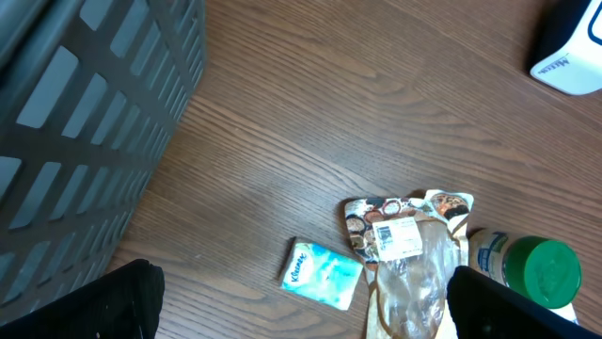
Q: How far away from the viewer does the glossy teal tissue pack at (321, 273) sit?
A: The depth is 30.9 cm.
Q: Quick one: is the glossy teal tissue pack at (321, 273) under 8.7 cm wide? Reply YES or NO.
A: YES
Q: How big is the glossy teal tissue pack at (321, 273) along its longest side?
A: Estimated 7.5 cm.
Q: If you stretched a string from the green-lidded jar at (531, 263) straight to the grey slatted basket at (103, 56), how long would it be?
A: The distance is about 36.7 cm.
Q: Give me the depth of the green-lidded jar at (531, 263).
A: It's roughly 28.9 cm from the lens.
